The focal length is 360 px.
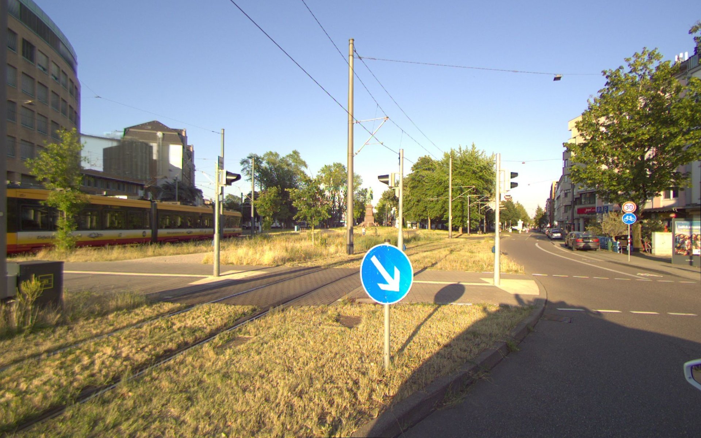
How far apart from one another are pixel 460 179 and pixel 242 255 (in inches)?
2247

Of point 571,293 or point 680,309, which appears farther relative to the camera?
point 571,293

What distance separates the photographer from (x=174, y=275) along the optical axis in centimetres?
964

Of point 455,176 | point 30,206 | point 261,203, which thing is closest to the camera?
point 30,206

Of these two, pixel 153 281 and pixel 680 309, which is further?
pixel 153 281

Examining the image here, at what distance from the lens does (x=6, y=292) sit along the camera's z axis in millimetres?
5133

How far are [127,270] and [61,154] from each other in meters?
8.84

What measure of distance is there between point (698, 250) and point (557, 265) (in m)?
9.55

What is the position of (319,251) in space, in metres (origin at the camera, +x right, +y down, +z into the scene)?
(-1.73, 1.46, 18.46)

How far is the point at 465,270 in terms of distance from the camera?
12109 mm

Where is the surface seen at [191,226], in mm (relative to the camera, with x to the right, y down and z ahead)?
(-15229, 406, 33757)

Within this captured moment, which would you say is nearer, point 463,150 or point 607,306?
point 607,306

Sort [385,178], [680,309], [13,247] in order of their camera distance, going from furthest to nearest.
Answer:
[13,247] → [385,178] → [680,309]

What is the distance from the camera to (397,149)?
1002cm

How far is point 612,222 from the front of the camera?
28.9 meters

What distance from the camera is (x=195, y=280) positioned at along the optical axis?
30.0ft

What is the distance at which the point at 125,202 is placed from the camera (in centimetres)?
2460

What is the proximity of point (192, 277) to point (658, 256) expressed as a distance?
25.1m

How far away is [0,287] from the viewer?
193 inches

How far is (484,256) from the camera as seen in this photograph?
54.1 ft

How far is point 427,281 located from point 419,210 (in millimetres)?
70633

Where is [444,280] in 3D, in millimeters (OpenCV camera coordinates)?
(2473, 1534, 9725)

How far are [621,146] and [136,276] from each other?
30.9 meters
